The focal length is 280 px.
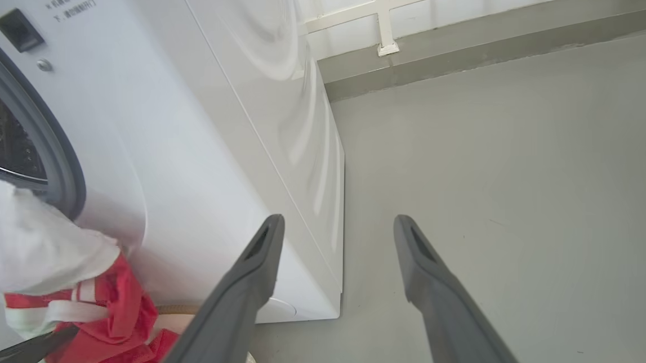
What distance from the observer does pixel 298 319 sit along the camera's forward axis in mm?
434

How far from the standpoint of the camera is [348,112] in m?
0.972

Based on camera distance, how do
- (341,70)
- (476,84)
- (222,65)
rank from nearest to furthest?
(222,65) → (476,84) → (341,70)

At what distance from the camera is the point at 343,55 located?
1.167 metres

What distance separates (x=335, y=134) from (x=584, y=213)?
52.8cm

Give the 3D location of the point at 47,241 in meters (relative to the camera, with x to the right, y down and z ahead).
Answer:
(-0.259, 0.056, 0.251)

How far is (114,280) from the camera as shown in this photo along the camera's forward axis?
0.305 m

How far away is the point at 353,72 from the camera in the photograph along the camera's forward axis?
1026 millimetres

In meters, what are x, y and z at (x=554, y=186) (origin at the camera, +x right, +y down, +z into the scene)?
(0.450, 0.009, 0.518)

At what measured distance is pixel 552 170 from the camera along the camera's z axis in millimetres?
547

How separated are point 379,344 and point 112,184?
407 millimetres

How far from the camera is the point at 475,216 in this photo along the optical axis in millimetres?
523

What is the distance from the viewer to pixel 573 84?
732mm

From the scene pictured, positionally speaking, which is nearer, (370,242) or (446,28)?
(370,242)

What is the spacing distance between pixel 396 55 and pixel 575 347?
38.01 inches

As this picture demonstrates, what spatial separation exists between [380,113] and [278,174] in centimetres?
68.5

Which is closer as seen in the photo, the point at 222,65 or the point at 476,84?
the point at 222,65

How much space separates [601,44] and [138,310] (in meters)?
1.356

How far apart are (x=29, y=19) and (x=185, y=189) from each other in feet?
0.482

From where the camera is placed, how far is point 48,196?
287 mm

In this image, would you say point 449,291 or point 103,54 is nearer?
point 449,291

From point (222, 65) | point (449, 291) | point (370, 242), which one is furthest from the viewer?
point (370, 242)

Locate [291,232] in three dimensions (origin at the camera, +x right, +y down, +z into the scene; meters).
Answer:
(-0.035, 0.056, 0.302)
